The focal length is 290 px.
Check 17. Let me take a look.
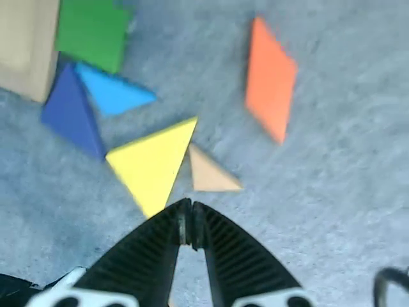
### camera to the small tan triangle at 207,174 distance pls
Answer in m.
roughly 0.195 meters

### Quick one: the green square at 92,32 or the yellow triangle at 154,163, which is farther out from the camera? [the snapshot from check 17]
the yellow triangle

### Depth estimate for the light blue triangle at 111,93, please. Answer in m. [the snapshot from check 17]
roughly 0.176 meters

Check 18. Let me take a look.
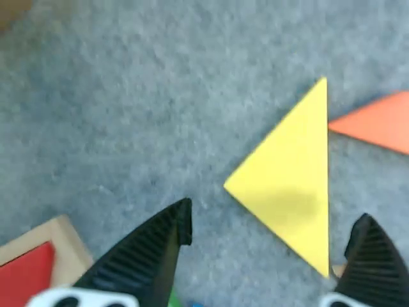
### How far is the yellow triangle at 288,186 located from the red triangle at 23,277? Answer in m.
roughly 0.166 meters

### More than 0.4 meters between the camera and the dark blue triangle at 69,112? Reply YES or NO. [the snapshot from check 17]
NO

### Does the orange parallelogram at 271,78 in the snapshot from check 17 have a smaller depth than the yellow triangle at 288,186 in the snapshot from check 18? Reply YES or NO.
NO

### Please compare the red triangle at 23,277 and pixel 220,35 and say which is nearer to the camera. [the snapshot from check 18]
pixel 220,35

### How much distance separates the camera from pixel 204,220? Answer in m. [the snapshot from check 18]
roughly 0.158 meters

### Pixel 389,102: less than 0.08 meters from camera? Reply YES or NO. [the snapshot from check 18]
NO

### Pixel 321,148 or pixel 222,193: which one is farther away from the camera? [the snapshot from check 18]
pixel 222,193

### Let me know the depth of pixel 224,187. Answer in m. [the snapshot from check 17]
roughly 0.199 meters

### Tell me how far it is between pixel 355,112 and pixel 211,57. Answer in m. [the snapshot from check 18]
roughly 0.073 meters

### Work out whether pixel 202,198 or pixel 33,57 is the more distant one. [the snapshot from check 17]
pixel 202,198

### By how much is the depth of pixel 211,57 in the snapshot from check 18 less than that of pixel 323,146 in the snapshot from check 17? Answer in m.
0.045 meters

